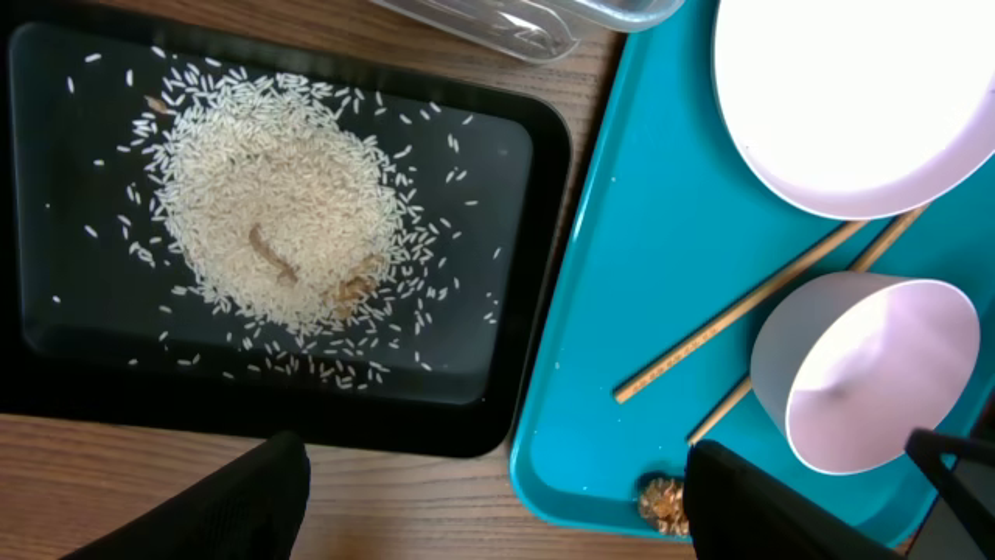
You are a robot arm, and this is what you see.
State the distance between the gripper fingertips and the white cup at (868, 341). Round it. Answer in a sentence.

The straight-line distance between the gripper tips and the white cup at (868, 341) is 0.32 m.

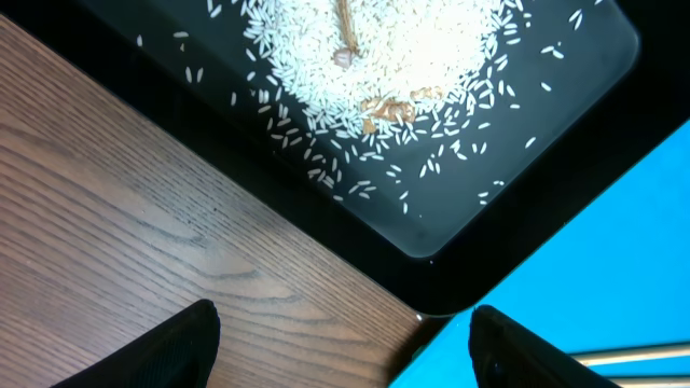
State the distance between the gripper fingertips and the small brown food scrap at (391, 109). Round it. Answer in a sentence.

The straight-line distance between the gripper tips and the small brown food scrap at (391, 109) is 0.12 m.

